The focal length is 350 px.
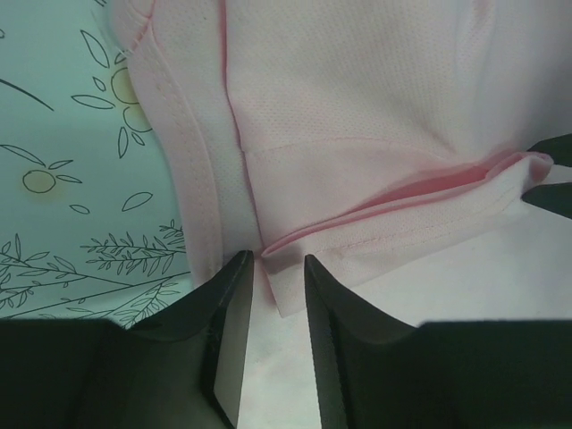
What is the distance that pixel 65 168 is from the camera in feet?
0.359

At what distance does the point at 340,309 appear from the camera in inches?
3.38

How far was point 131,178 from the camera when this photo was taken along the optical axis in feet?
0.389

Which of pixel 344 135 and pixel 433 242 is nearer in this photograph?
pixel 344 135

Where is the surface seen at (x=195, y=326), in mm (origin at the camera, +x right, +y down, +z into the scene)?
(-17, 23, 73)

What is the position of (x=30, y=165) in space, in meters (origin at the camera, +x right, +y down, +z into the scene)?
(-0.076, -0.016, 0.105)

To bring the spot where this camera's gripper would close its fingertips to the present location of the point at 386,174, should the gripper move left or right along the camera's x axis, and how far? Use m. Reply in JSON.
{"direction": "right", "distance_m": 0.050}

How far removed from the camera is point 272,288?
162 mm

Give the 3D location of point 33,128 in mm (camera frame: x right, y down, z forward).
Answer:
(-72, -26, 101)

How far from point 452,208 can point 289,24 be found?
4.59 inches

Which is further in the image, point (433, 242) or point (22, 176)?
point (433, 242)

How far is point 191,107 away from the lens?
0.367 feet

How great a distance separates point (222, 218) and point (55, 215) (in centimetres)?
5.7

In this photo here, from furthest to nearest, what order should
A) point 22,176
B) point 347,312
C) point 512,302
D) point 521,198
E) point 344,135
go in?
point 512,302 → point 521,198 → point 344,135 → point 22,176 → point 347,312

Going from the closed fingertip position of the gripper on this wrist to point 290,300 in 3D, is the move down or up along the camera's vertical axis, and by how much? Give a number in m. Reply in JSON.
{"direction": "down", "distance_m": 0.022}

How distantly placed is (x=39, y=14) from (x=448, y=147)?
6.10 inches

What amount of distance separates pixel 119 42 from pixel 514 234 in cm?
25.6

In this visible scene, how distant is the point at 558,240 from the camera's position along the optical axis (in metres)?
0.256

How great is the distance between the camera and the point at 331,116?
0.131 metres

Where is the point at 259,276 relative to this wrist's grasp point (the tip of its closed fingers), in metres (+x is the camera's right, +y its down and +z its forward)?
(-0.007, 0.009, 0.010)

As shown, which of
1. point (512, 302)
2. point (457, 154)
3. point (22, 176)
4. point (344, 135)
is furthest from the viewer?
point (512, 302)

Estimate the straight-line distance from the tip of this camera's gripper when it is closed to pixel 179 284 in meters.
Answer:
0.042

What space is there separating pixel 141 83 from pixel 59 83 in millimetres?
22

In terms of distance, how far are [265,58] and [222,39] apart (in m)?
0.015

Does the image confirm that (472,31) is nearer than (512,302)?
Yes

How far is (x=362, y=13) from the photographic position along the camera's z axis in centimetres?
10.8

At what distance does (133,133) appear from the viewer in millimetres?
112
